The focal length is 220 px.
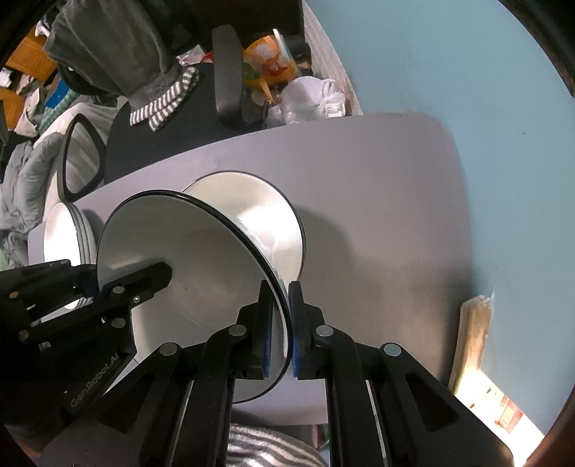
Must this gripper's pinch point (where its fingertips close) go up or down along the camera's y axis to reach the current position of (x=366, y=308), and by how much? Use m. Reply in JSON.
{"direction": "down", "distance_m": 0.043}

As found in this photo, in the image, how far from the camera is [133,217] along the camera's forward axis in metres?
0.095

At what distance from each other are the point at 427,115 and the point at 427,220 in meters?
0.128

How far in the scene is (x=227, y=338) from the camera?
0.073 m

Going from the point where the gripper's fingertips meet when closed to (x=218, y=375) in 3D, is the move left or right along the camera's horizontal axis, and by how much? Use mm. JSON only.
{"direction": "left", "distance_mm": 19}

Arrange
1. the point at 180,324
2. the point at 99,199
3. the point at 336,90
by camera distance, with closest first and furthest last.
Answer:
the point at 180,324 → the point at 99,199 → the point at 336,90

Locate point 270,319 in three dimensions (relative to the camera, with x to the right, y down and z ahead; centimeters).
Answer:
(-0.3, 3.6, 8.7)

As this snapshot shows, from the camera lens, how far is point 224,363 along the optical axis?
0.061 metres

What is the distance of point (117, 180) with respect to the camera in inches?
9.83

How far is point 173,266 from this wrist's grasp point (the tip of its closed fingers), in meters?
0.072

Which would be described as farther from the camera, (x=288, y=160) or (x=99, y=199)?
(x=99, y=199)

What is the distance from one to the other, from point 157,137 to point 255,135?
415mm

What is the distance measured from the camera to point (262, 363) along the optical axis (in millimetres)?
66

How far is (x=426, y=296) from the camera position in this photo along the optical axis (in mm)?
199

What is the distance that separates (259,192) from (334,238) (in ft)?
0.347

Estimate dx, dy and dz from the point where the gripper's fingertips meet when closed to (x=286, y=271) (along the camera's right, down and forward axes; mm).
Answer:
(4, -12, 10)

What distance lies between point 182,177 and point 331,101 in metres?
0.457

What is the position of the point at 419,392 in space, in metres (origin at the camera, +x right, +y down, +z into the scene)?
(0.046, 0.052, 0.047)

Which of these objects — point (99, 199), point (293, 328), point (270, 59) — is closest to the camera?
point (293, 328)

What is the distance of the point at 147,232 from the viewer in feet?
0.355

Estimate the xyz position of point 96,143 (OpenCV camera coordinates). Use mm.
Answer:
(-586, -286, 492)

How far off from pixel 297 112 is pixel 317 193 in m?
0.456

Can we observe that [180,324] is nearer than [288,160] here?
Yes

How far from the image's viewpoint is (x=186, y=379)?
0.062 meters

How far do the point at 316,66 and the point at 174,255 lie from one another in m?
0.946

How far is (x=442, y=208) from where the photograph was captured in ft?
0.639

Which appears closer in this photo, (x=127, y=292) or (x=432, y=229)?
(x=127, y=292)
